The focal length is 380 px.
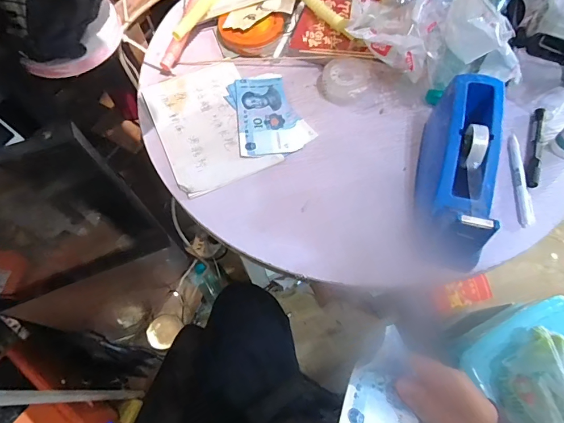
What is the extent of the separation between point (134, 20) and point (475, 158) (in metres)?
0.513

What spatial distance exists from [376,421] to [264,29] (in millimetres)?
535

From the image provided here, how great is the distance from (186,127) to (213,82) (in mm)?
88

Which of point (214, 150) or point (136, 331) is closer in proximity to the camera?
point (214, 150)

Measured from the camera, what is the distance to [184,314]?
1126 mm

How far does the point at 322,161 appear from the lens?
1.684 ft

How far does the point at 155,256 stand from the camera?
3.627ft

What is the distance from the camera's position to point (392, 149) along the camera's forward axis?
0.513 metres

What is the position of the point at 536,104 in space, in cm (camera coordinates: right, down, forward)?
(36.8, -15.5, 53.4)

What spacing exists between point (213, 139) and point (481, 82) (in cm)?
34.2

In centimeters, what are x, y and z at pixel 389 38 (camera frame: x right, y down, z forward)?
(13.3, -21.3, 46.2)

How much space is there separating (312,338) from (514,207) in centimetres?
77.5

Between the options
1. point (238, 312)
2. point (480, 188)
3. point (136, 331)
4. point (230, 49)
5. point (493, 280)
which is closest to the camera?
point (480, 188)

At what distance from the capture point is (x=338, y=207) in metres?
0.486

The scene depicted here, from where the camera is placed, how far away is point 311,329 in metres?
1.120

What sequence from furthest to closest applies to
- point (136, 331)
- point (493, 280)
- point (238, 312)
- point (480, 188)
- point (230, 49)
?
1. point (493, 280)
2. point (136, 331)
3. point (238, 312)
4. point (230, 49)
5. point (480, 188)

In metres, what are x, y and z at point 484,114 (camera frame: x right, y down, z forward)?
(0.231, -0.111, 0.424)

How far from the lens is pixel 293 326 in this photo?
111.4cm

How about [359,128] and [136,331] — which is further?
[136,331]

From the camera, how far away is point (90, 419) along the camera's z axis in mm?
783

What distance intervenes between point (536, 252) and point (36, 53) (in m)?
1.324

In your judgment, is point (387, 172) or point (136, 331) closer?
point (387, 172)

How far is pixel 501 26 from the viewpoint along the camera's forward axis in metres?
0.413
